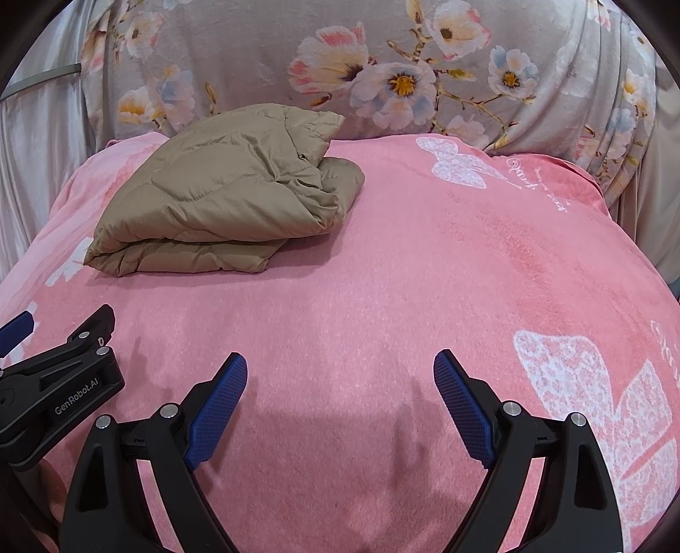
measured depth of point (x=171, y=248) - 19cm
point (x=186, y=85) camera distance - 44cm
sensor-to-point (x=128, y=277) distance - 21cm
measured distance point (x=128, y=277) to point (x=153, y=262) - 5cm
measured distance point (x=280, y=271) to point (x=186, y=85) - 66cm
